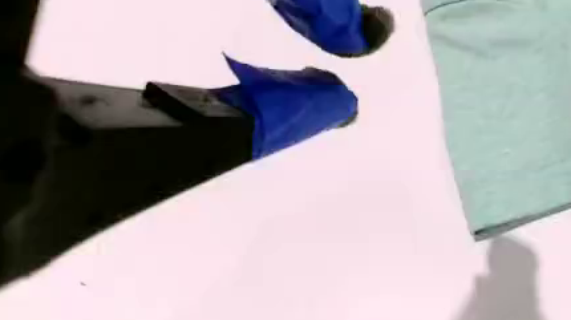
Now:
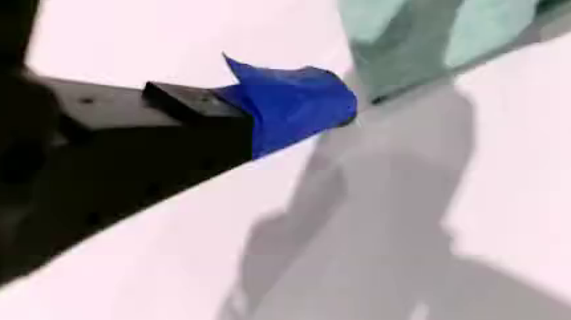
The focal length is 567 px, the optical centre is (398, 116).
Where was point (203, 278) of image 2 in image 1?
[310, 224]
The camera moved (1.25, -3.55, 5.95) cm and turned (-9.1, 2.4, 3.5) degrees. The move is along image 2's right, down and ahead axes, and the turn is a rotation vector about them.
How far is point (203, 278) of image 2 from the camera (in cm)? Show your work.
Same point in image 1: (310, 224)
Lens distortion: too large to triangulate
Depth ≈ 15.6 cm
